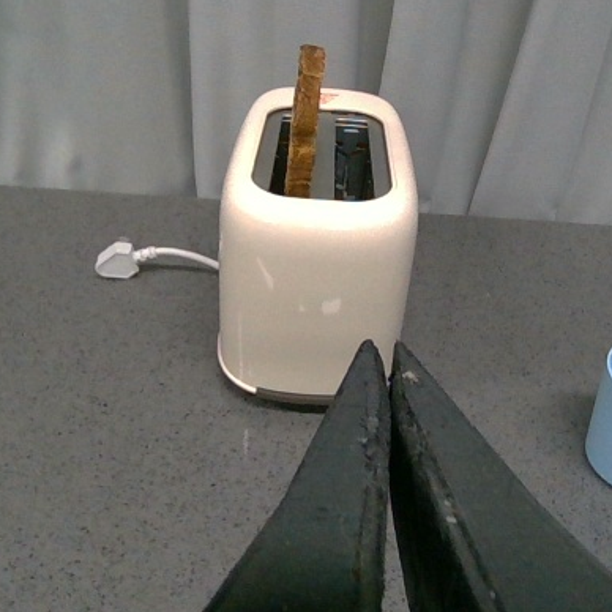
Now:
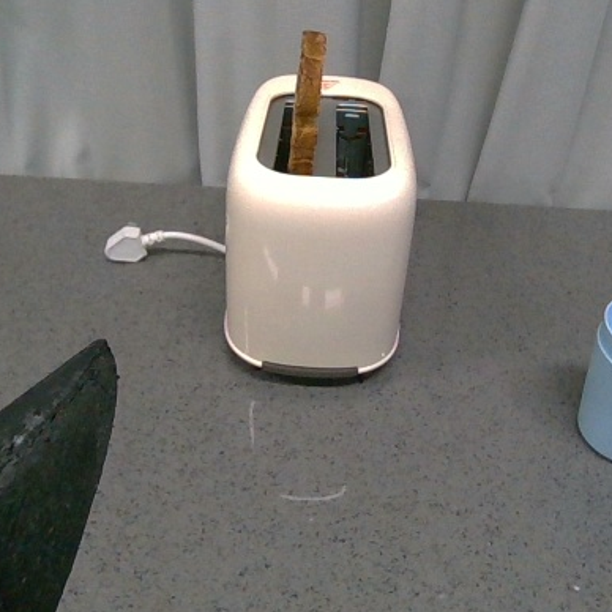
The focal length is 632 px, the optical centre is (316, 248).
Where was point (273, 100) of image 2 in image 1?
[270, 114]
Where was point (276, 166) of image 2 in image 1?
[273, 185]
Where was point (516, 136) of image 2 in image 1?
[519, 150]
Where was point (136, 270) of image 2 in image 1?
[127, 287]
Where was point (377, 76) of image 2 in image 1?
[378, 87]
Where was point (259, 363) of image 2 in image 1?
[253, 389]
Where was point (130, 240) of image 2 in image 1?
[121, 256]
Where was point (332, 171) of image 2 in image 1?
[330, 189]
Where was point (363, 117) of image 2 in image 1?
[363, 132]
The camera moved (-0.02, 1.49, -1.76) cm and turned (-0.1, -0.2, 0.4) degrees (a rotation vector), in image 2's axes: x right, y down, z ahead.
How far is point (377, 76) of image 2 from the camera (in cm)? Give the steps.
Same point in image 1: (378, 87)
Lens distortion: small
With the camera's turn undone = (378, 87) rotated by (0.1, 0.2, -0.4) degrees = (379, 85)
Shift in y = 85 - 76 = 9 px, too small to triangulate
Depth by eye ≈ 66.6 cm
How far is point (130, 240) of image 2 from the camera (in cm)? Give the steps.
Same point in image 1: (121, 256)
Lens distortion: small
With the camera's turn undone = (121, 256) rotated by (0.1, 0.2, -0.4) degrees = (123, 256)
Shift in y = 256 - 240 = 16 px
Pixels from centre = 256 - 248 = 8 px
Depth = (focal length × move down - pixels from centre × move ahead) / shift = (632 × 1.49 - 8 × (-1.76)) / 16 = (941.68 - (-14.08)) / 16 = 955.76 / 16 = 59.7 cm
